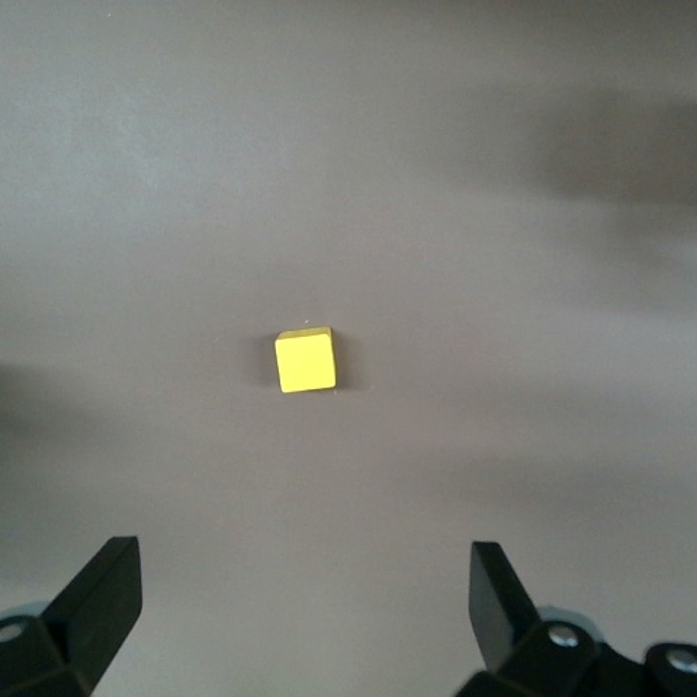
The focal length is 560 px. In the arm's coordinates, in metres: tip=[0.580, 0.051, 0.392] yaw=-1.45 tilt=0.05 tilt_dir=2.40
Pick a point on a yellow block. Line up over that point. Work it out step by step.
Yellow block: pixel (304, 349)
Where the gripper would land: (348, 351)
Offset right in the image ~ -0.038 m
Offset up in the image ~ 0.010 m
Image right, in the arm's axes = (cos(yaw), sin(yaw)) = (cos(-1.45), sin(-1.45)) = (0.121, -0.993)
Image up, in the arm's axes = (-sin(yaw), cos(yaw)) = (0.993, 0.121)
Move = offset right * image right + offset up * image up = -0.038 * (0.121, -0.993) + 0.010 * (0.993, 0.121) = (0.005, 0.039) m
Target = tip + move = (0.580, 0.051) + (0.005, 0.039) = (0.585, 0.090) m
Length of the move = sqrt(0.005**2 + 0.039**2) = 0.039 m
Lined up before the move (within 0.02 m)? 0.039 >= 0.02, so no
